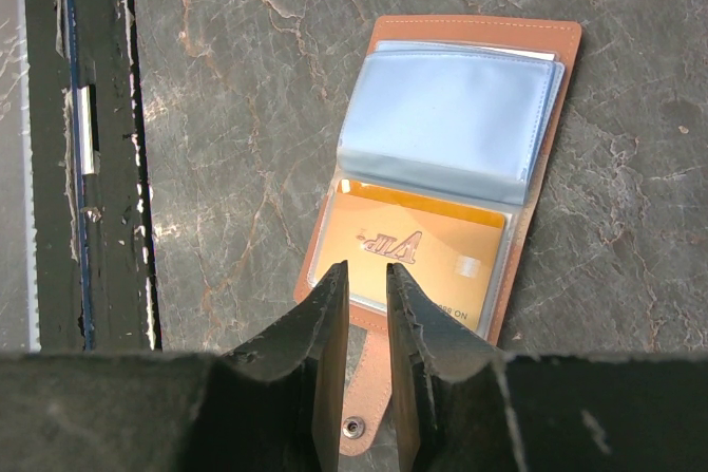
lateral correction for the gold card: Right
the brown wallet along-axis offset from the fingertips: 11 centimetres
jaw tips to the gold card forward along the gripper's pointing direction: 5 centimetres
the brown wallet lateral offset from the fingertips: 8 centimetres to the right
